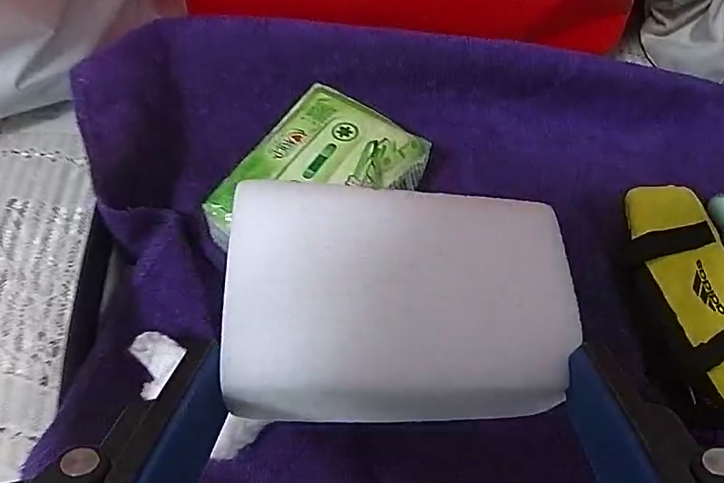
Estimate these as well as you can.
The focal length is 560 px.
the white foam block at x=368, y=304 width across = 2.0 inches
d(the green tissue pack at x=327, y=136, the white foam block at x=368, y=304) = 4.0 inches
